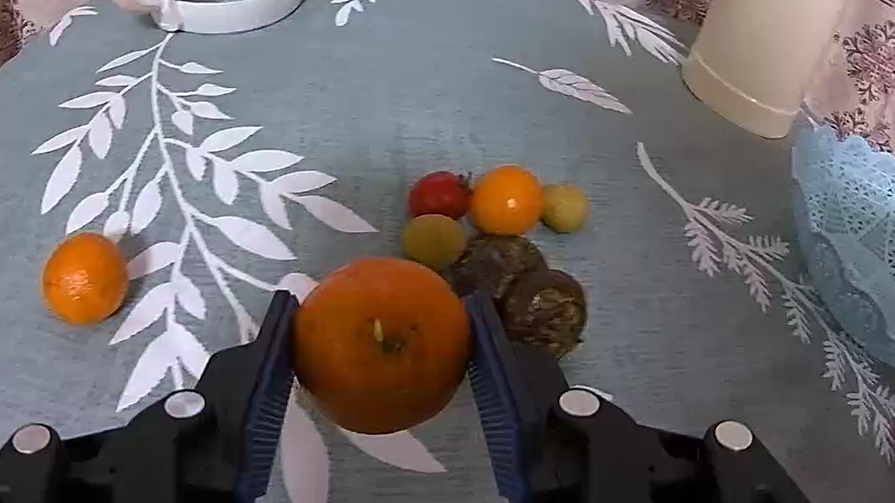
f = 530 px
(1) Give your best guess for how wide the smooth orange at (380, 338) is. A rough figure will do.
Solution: 4 cm
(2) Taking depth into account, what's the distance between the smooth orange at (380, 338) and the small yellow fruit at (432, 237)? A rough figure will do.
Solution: 14 cm
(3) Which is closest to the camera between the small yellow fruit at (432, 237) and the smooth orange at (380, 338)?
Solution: The smooth orange
